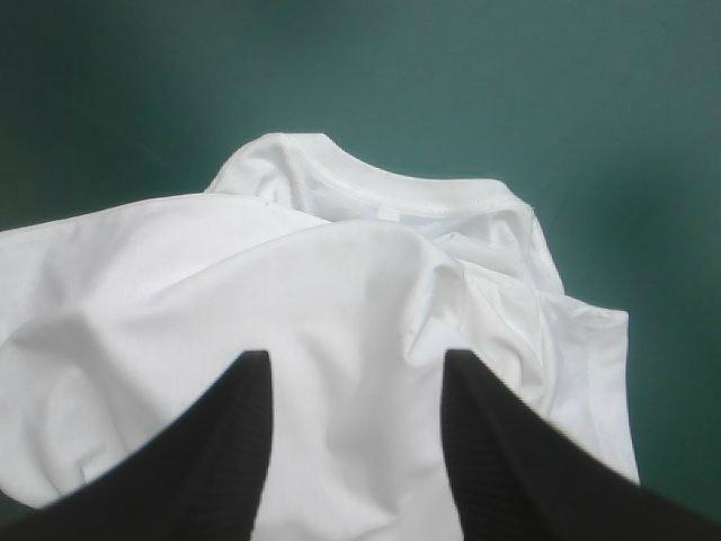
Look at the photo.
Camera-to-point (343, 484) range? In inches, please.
11.8 inches from the camera.
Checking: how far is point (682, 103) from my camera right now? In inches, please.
Somewhere near 14.7 inches.
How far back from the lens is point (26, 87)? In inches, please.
I'd estimate 14.7 inches.
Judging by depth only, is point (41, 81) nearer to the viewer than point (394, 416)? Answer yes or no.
No
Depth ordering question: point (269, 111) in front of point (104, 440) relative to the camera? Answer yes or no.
No
